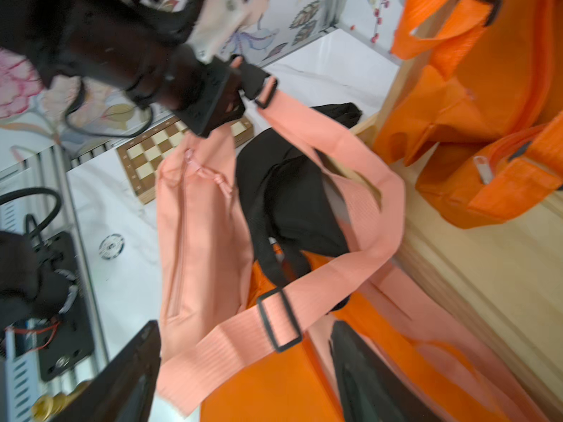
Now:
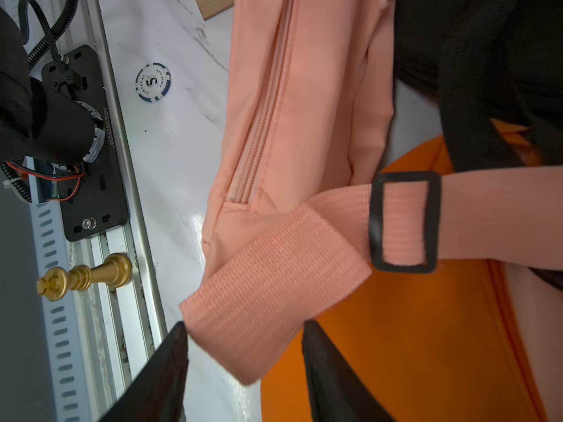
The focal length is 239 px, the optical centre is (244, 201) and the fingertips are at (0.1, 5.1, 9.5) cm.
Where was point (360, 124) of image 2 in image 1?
[240, 248]
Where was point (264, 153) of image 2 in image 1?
[182, 286]
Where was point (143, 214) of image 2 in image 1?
[106, 343]
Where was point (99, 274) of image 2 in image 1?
[72, 398]
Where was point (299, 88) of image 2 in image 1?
[194, 250]
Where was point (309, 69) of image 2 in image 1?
[197, 240]
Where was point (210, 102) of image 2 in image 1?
[150, 252]
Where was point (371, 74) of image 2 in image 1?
[234, 224]
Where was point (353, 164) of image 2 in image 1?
[240, 271]
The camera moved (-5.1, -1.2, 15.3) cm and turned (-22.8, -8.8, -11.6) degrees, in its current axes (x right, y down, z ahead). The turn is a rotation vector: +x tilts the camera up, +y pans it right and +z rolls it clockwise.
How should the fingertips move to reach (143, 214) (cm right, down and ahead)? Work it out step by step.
Same point in image 1: (106, 343)
Lens distortion: small
With the camera's turn undone = (106, 343) rotated by (22.8, 8.8, 11.6) degrees = (151, 209)
Parallax in x = 151 - 143 = 8 px, too small to triangulate
Estimated depth ≈ 23.7 cm
Right of the camera = (x - centre x) * depth / focal length = (143 - 244) * 23.7 / 239 = -10.0 cm
Down from the camera = (y - centre y) * depth / focal length = (214 - 201) * 23.7 / 239 = 1.3 cm
From the fingertips = (right, down, depth) - fingertips = (-10.0, 1.3, 23.7) - (0.1, 5.1, 9.5) = (-10.1, -3.8, 14.2) cm
Between the fingers? no
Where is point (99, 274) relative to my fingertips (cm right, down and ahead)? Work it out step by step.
Same point in image 1: (72, 398)
Lens distortion: small, but non-square pixels can throw off triangulation
Estimated depth ≈ 20.4 cm
Right of the camera ≈ -12.5 cm
Down from the camera ≈ 5.9 cm
From the fingertips = (right, down, depth) - fingertips = (-12.5, 5.9, 20.4) - (0.1, 5.1, 9.5) = (-12.6, 0.8, 10.9) cm
Between the fingers? no
